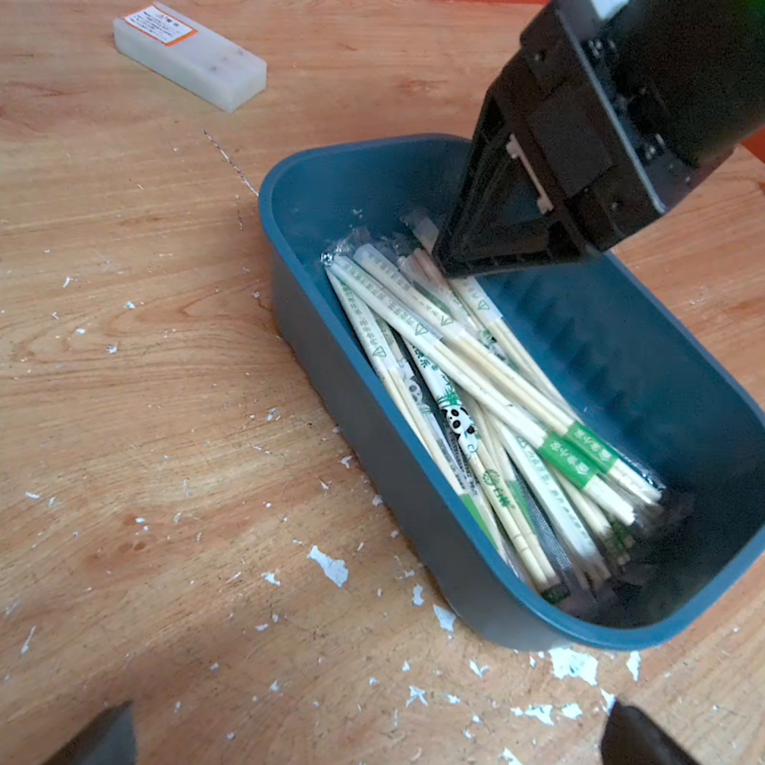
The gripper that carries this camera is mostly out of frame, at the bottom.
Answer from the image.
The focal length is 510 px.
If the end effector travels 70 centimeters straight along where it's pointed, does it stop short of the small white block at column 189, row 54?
nope

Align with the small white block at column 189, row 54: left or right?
left

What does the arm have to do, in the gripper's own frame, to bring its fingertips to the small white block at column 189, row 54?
left by 12.1 centimeters; up by 15.3 centimeters; forward by 36.9 centimeters

